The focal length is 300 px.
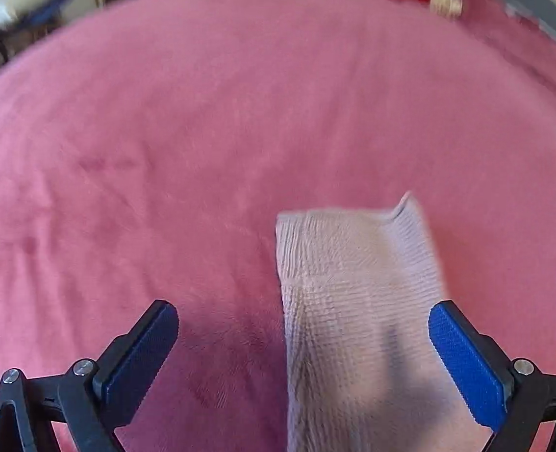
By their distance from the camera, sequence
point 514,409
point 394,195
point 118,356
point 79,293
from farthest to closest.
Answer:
point 394,195, point 79,293, point 118,356, point 514,409

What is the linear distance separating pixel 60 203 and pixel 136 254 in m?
0.084

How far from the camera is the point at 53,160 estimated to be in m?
0.208

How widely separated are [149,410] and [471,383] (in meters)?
0.145

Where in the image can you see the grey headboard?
[524, 0]

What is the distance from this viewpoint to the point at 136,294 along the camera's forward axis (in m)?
0.159

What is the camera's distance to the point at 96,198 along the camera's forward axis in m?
0.191

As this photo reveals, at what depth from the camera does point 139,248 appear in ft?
0.579

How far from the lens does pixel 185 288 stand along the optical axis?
0.166 m

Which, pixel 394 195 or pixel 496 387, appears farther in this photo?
pixel 394 195

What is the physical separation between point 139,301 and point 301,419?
108 mm

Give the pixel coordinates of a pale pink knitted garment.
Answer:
[362, 324]

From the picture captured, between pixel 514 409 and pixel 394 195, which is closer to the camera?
pixel 514 409

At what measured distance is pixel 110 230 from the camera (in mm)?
180

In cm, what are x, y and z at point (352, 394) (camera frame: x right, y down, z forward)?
(3.6, 8.7, 13.4)

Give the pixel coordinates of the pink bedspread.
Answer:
[205, 118]

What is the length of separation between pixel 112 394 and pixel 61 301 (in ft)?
0.413

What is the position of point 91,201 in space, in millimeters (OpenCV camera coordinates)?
(-136, -16, 190)

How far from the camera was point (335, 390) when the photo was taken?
13.6 centimetres

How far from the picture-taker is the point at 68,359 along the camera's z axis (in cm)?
12.9
